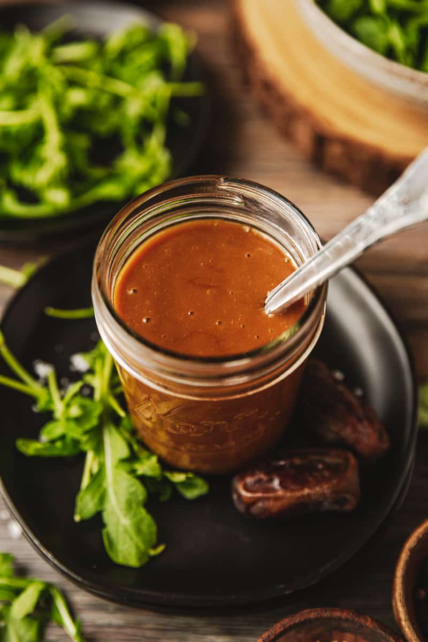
the brown dressing at (205,288) → the glass jar at (207,386) length = 4.2 cm
object width the glass jar at (207,386) = 7.7 cm
gripper opening for the pitted date at (298,484) = 2.4 cm
the pitted date at (298,484) longest dimension = 4.8 cm
